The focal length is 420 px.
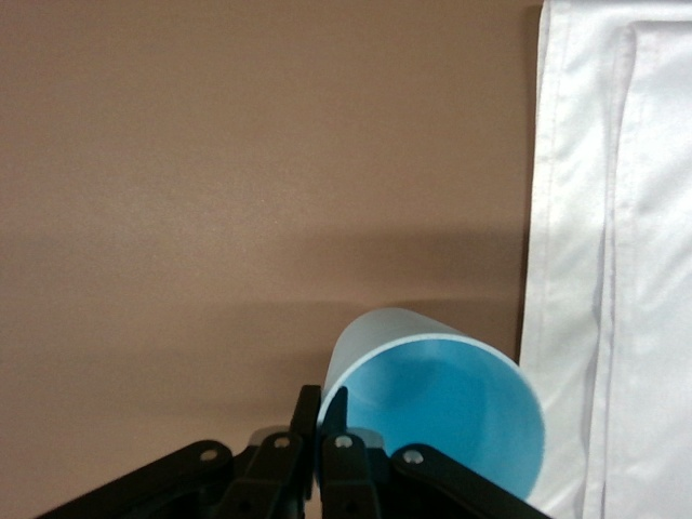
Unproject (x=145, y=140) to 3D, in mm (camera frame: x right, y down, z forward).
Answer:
(-115, -70, 235)

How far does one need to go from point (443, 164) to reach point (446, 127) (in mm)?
21

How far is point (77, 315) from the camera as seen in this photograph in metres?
0.241

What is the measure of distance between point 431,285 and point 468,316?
1.09 inches

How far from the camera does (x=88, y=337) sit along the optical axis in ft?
0.792

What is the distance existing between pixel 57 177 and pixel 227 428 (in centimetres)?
17.4

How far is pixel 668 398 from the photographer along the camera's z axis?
0.242 meters

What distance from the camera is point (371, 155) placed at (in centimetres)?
23.6

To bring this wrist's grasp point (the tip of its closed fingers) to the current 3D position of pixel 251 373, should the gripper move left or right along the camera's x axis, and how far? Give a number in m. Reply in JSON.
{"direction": "left", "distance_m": 0.047}

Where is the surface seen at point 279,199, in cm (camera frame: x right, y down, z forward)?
(-4.0, -3.7, 23.8)

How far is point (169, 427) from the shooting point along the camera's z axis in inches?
9.64

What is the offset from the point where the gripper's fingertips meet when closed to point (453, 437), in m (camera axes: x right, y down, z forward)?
(0.058, 0.018, 0.028)

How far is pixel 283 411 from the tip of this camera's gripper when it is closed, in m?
0.088

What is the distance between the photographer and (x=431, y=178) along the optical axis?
0.237 meters

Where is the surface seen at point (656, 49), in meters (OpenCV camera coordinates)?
(0.169, -0.118, 0.229)

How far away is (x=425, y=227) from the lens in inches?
9.40

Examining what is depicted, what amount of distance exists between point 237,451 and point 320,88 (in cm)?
21.6

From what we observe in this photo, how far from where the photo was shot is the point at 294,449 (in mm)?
115

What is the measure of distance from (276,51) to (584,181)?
188 millimetres

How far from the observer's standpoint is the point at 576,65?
0.230 meters

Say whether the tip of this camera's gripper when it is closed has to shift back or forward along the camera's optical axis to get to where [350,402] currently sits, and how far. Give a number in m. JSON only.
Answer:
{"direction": "forward", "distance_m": 0.056}

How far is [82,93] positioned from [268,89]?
0.105 m
